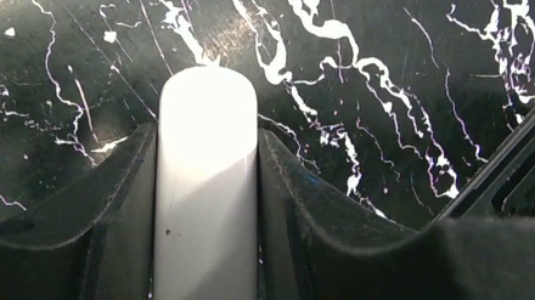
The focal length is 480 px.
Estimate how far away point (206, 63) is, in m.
0.27
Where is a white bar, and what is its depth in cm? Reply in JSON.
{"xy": [204, 267], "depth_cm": 12.1}
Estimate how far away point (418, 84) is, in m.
0.33
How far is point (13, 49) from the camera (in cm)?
23.4
